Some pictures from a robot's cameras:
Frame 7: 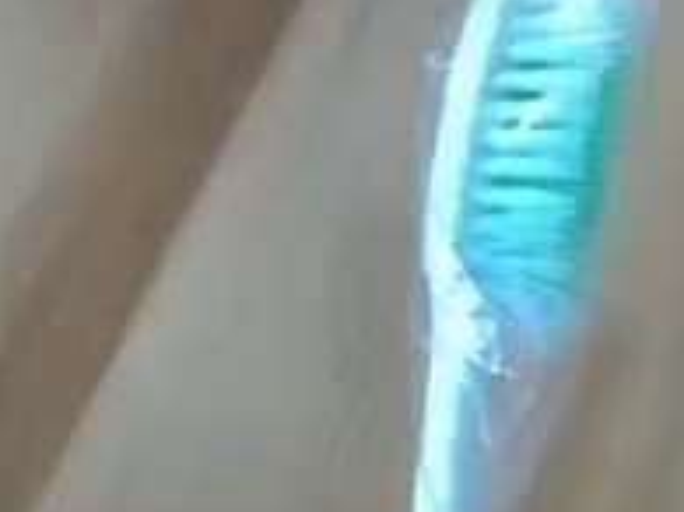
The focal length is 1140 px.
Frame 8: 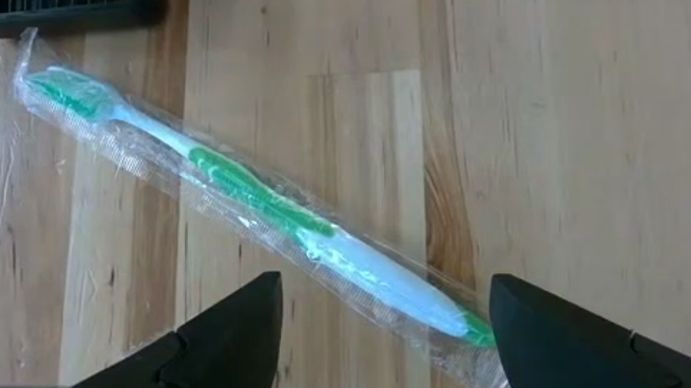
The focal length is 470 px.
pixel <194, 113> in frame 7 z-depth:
5.7 in
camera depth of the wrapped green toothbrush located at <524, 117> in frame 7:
4.8 in
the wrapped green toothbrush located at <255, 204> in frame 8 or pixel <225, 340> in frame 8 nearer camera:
Pixel <225, 340> in frame 8
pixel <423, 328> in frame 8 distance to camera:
5.9 in
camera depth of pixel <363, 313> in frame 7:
5.6 in
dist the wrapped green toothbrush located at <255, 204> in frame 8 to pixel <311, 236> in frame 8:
0.9 in
